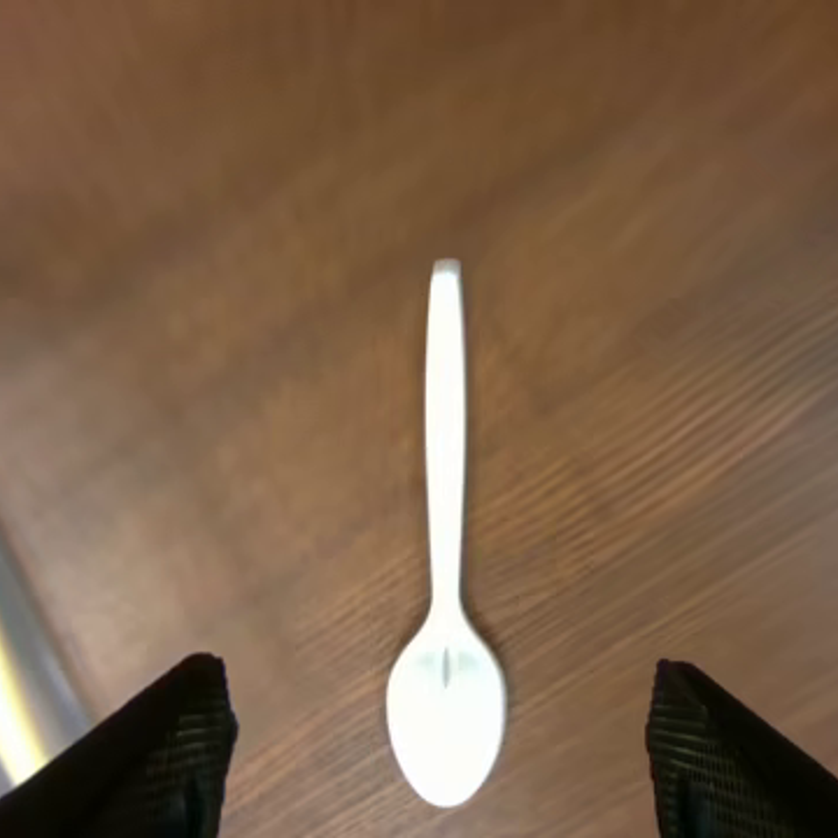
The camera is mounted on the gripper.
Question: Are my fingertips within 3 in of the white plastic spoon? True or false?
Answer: False.

